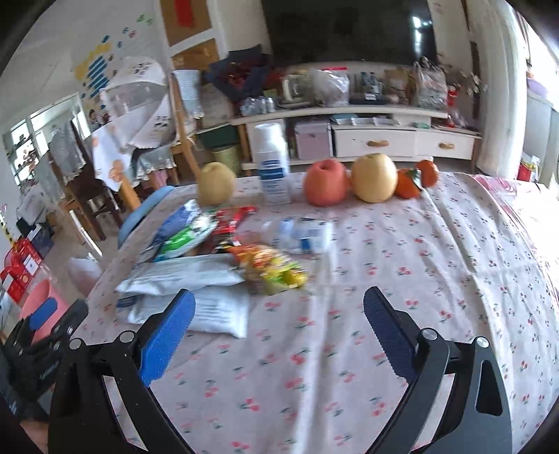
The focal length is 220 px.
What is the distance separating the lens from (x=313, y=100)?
1.149 metres

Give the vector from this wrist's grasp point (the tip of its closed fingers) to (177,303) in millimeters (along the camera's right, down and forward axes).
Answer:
(-49, -3, -41)

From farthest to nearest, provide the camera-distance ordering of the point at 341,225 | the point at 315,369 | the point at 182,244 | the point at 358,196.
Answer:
the point at 358,196, the point at 341,225, the point at 182,244, the point at 315,369

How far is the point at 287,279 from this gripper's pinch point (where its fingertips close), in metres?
0.076

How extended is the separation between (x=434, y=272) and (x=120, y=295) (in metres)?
0.444

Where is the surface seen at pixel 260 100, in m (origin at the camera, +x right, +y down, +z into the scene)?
(-0.123, -0.795, 1.127)

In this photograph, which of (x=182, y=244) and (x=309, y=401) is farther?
(x=182, y=244)

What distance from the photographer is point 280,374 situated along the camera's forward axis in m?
0.162

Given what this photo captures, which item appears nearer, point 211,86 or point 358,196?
point 358,196

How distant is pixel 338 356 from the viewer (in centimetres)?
16.6

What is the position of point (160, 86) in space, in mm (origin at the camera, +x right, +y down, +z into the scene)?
(-729, -879, 927)

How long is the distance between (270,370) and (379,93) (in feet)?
5.070

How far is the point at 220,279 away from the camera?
0.647 ft

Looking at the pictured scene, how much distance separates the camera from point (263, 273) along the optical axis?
0.206 meters

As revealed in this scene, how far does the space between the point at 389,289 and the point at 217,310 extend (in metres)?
0.186

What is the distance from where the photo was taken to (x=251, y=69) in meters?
1.044

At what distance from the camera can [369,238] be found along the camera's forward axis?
0.888 ft

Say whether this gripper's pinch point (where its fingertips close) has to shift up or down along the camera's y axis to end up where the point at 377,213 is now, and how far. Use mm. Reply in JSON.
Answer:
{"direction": "up", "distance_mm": 63}

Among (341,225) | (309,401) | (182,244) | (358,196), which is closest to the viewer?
(309,401)

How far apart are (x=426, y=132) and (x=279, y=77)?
1040 mm

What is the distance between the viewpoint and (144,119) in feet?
3.464

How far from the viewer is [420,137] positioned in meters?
1.081

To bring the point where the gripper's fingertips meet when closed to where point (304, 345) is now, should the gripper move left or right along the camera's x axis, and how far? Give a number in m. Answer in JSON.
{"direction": "right", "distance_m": 0.021}

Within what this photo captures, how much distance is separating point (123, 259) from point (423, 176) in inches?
22.66

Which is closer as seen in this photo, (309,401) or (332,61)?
(309,401)

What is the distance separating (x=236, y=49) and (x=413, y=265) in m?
1.693

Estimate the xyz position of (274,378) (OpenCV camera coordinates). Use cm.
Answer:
(-0.6, 13.1, 15.9)
